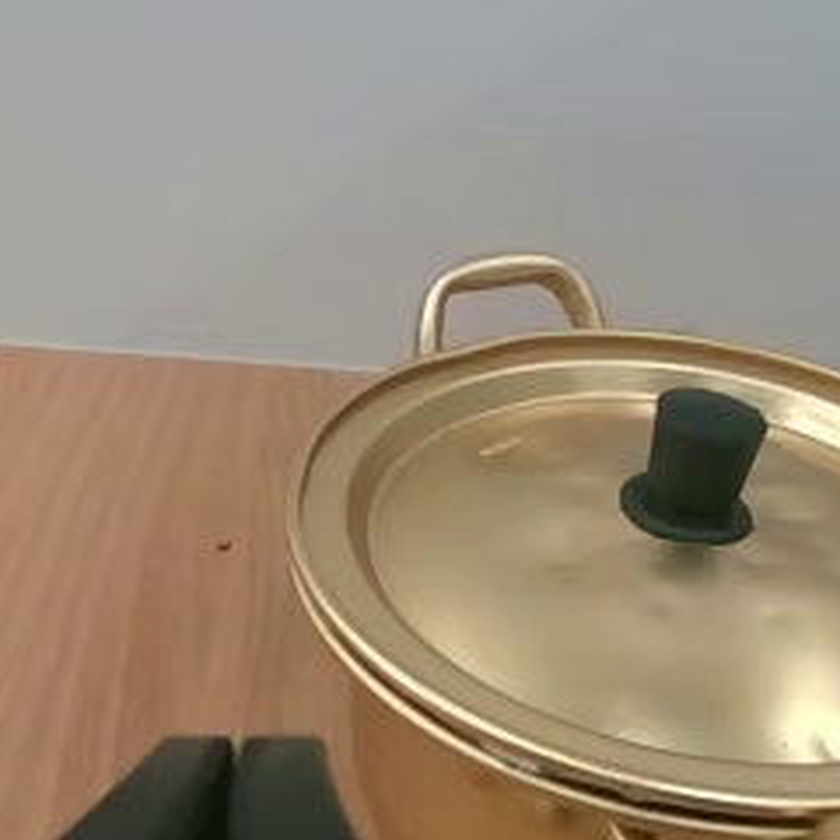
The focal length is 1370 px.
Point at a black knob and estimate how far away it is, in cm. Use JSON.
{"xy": [691, 467], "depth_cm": 27.0}
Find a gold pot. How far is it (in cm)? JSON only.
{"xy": [719, 687], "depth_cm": 24.6}
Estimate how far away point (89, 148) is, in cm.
45.8
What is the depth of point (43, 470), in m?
0.427
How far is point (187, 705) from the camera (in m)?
0.339
